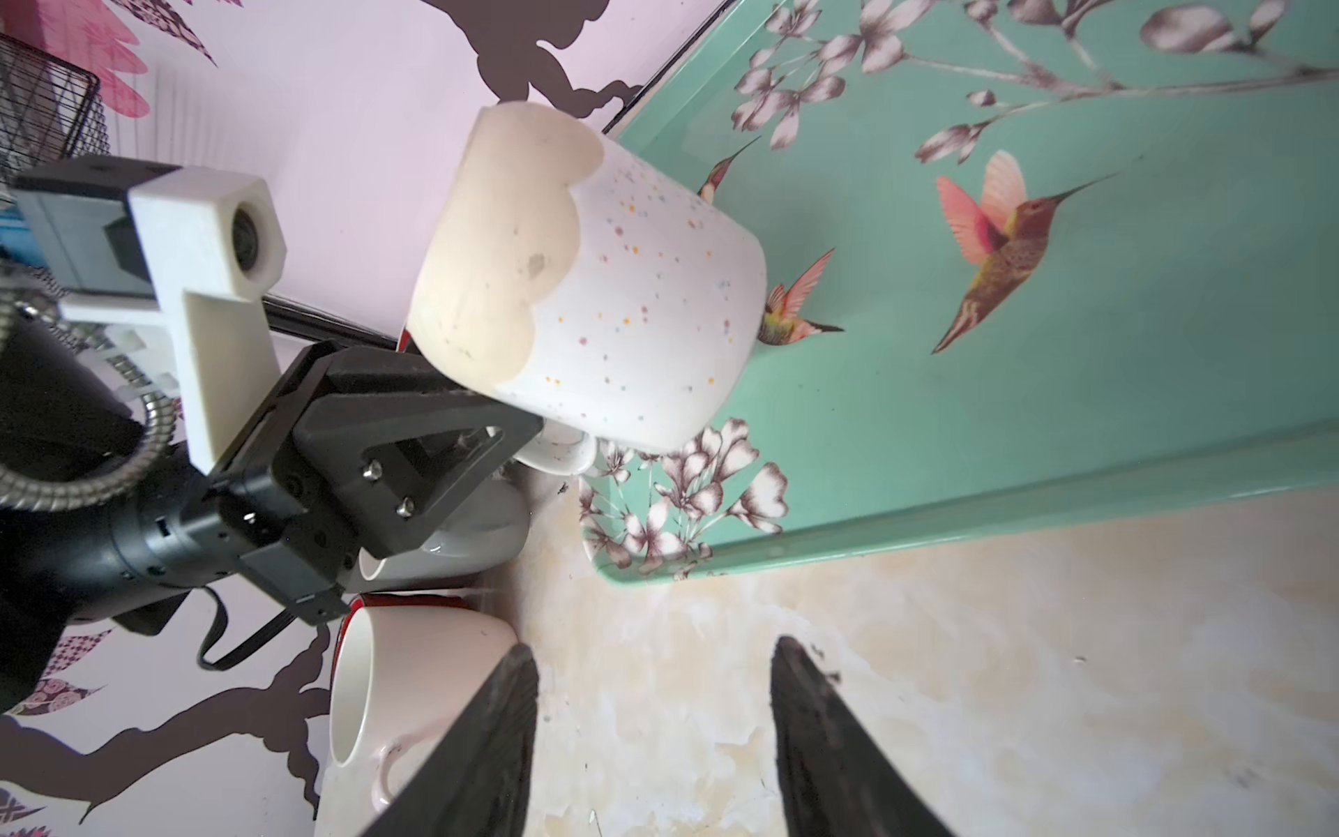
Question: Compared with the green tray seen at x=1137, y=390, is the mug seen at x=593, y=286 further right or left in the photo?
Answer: Left

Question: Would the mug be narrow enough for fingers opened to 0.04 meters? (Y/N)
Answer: N

